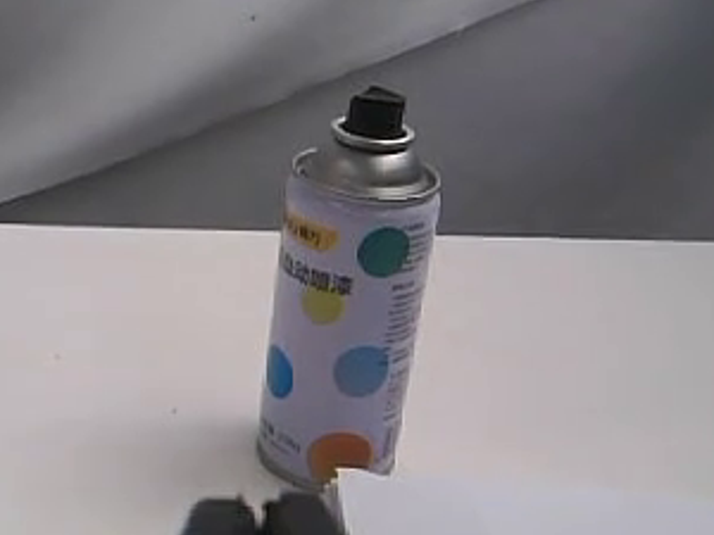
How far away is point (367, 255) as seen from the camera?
429 mm

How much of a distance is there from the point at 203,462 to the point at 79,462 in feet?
0.168

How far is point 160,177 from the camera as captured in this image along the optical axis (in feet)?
3.138

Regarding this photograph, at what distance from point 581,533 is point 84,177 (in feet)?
1.931

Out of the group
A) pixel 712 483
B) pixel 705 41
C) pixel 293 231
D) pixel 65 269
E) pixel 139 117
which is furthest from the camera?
pixel 705 41

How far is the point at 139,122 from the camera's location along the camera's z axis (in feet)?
3.044

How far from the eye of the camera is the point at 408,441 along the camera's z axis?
52.2 cm

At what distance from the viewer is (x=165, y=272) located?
2.120ft

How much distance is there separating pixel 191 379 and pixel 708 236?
2.416 feet

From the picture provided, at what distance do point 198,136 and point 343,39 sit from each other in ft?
0.463

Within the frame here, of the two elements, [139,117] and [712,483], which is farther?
[139,117]

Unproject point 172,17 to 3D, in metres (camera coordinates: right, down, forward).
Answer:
(-0.142, -0.193, 0.904)

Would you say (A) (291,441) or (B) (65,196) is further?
(B) (65,196)

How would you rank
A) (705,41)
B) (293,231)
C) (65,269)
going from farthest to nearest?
(705,41)
(65,269)
(293,231)

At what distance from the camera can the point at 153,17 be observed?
89.9 cm

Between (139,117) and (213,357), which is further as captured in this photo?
(139,117)

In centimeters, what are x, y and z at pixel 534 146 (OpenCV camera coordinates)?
(15.5, -10.6, 105.9)

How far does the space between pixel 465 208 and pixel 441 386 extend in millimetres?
504

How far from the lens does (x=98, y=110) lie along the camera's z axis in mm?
913

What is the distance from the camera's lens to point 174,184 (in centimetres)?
96.2

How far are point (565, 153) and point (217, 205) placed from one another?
0.317m

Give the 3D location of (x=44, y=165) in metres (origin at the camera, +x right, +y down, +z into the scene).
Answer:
(-0.249, -0.082, 0.918)

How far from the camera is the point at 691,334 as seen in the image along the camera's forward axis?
2.167ft
